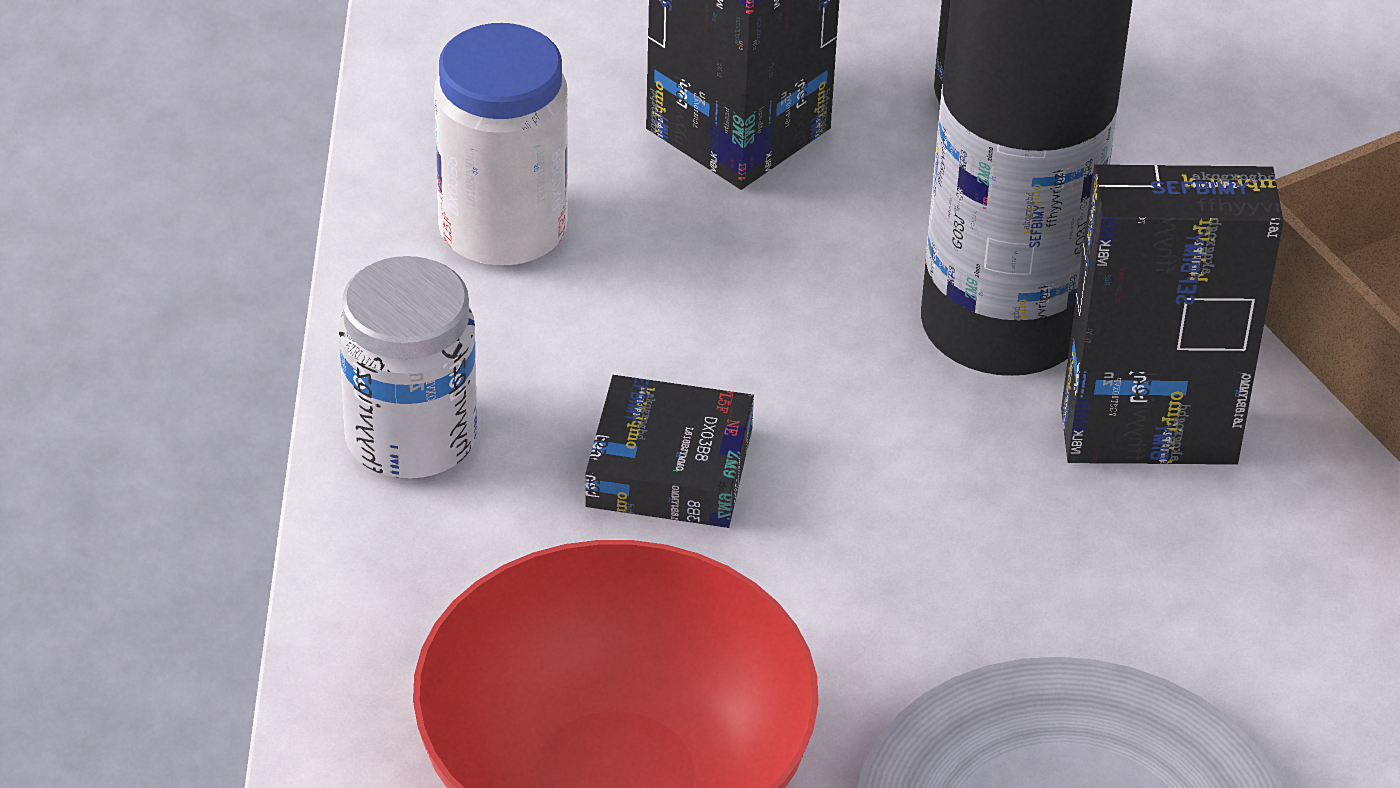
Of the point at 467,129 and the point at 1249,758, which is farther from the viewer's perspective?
the point at 467,129

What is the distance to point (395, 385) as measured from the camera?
5.907 ft

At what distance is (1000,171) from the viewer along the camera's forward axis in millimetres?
1823

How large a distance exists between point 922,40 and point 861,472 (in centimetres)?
34.8

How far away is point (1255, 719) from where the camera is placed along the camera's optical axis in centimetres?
175.7

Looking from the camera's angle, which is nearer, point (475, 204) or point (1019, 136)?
point (1019, 136)

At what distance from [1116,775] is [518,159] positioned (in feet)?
1.49

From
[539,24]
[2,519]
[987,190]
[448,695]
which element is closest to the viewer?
[448,695]

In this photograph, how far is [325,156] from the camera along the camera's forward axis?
340.4 centimetres

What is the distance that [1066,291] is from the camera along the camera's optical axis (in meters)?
1.89

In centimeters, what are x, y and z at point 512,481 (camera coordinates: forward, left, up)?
(185.5, 9.4, -4.4)

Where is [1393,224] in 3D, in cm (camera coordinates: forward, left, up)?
(199.3, -37.5, 9.2)

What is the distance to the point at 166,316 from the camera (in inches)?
127.86

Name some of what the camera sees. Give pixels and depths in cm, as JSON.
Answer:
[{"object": "box", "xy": [669, 451], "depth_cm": 183.6}]

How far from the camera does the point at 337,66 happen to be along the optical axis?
349.6 centimetres

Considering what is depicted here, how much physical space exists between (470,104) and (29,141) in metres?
1.60

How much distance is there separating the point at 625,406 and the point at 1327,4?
54.6 centimetres

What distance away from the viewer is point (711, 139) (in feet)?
6.59
